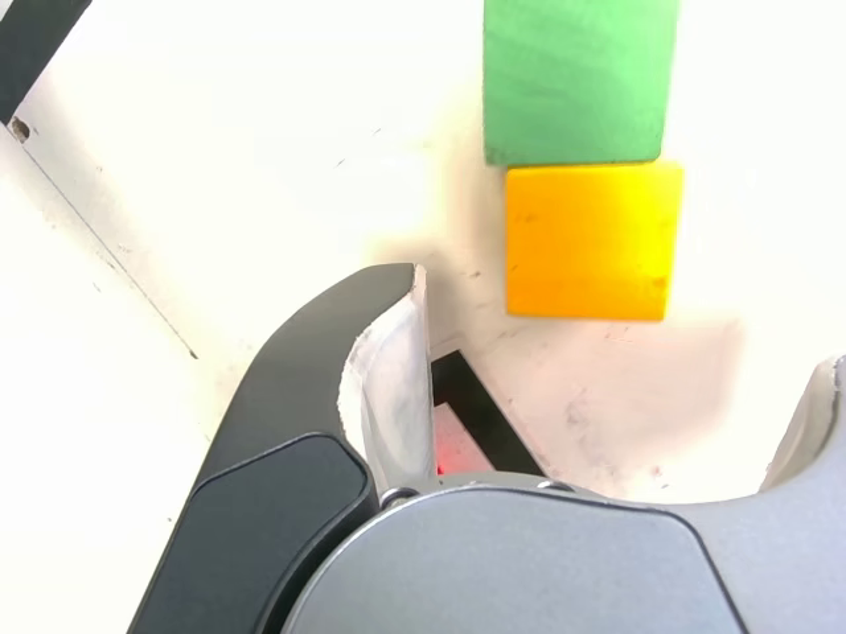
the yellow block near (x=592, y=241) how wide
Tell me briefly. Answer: Around 3.9 centimetres across.
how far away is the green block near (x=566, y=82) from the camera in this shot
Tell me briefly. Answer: 11.3 centimetres from the camera.
